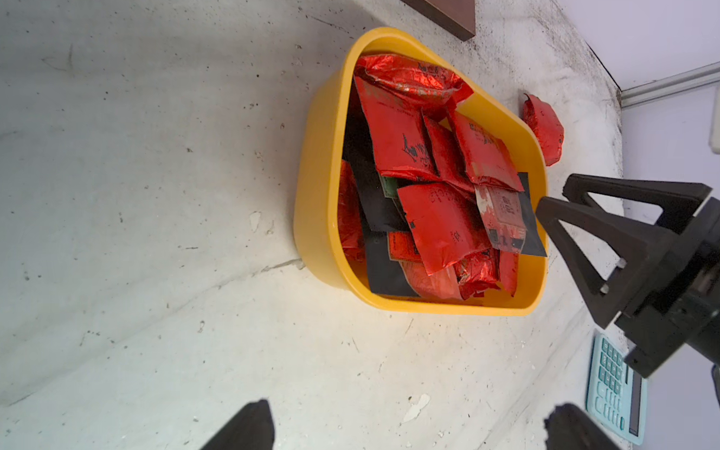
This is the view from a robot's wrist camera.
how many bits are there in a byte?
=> eight bits
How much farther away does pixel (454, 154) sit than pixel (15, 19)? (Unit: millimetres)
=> ~92 mm.
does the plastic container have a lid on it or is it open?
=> it's open, with no lid on it.
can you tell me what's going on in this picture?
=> a yellow container full of shiny red packets, with some dark ones mixed in, sits on a worn white surface. one more red packet lies outside it, and there's a calculator near the lower right. a black gripper reaches in from the right.
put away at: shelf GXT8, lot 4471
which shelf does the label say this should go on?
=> shelf GXT8
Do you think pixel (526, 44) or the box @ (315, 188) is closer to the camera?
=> The box @ (315, 188).
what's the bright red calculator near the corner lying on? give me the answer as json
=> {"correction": "the calculator is light blue, not bright red", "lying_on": "a white surface"}
